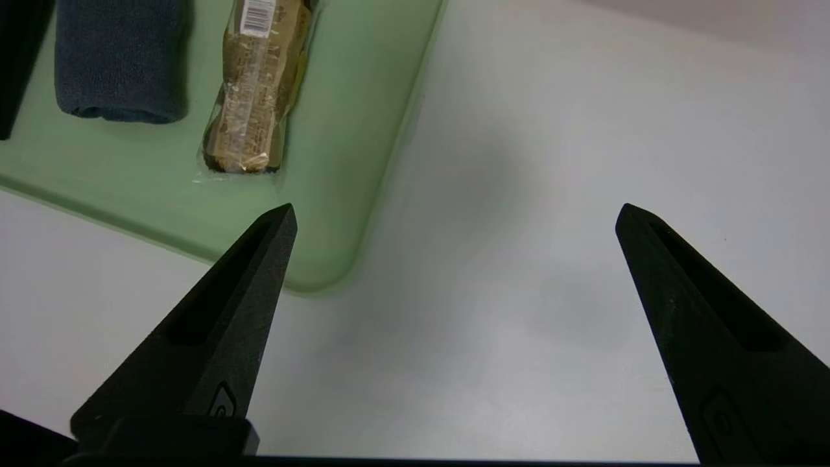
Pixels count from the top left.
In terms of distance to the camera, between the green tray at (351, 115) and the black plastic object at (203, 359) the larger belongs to the green tray.
